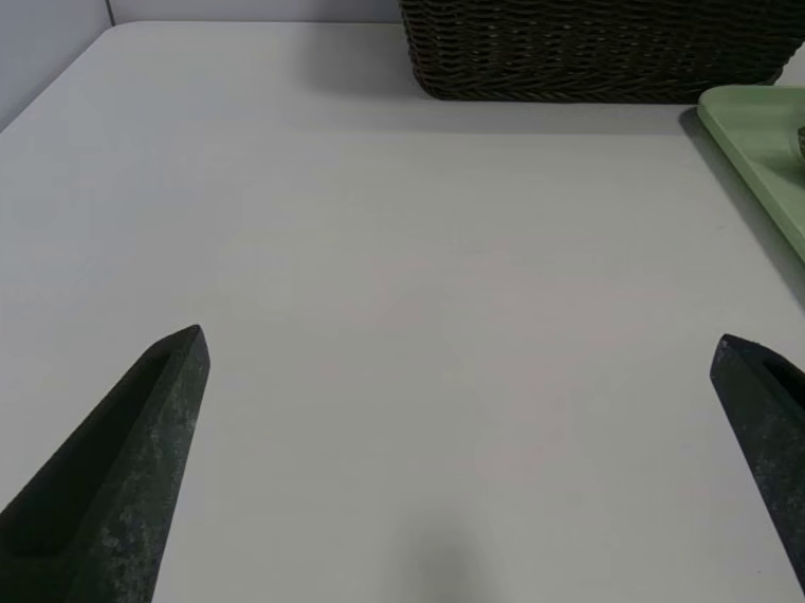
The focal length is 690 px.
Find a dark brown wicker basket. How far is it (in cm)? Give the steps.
Location: (625, 43)
Edges: (409, 43), (801, 43)
Size in pixels = 801 - 409 = 392 px
Physical size ~ 24.0 cm
Depth = focal length * physical size / size in pixels = 690 * 24.0 / 392 = 42.2 cm
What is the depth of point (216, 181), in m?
0.367
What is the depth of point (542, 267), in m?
0.309
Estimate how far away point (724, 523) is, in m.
0.210
